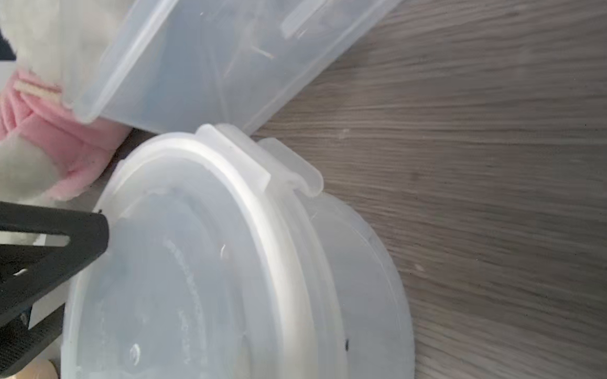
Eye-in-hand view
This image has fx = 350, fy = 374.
1. The spot at (477, 353) is how far from the camera?
(A) 6.3 centimeters (B) 4.3 centimeters (C) 9.1 centimeters (D) 13.3 centimeters
(D) 13.3 centimeters
2. If you measured straight from the spot at (308, 53) to the spot at (209, 83) with a ruler, what would you get?
(A) 1.7 centimeters (B) 3.0 centimeters (C) 5.3 centimeters
(C) 5.3 centimeters
3. nearer the camera? the spot at (308, 53) or the spot at (143, 336)
(A) the spot at (308, 53) (B) the spot at (143, 336)
(B) the spot at (143, 336)
